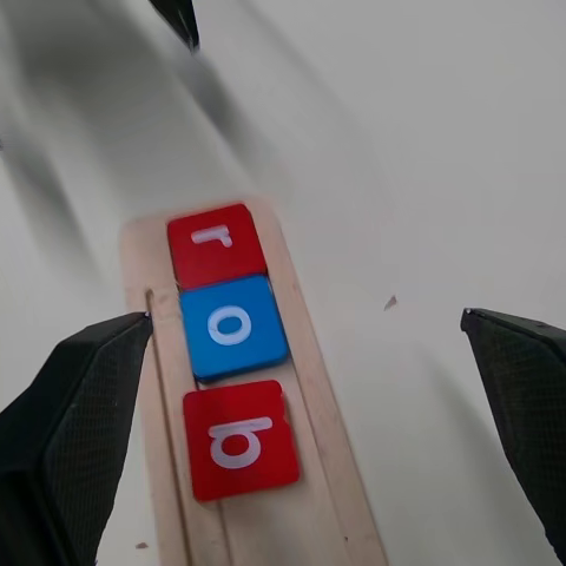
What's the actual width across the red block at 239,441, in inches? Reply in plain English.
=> It measures about 1.2 inches.
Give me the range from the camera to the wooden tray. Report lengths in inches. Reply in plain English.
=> It's roughly 5.2 inches from the lens.
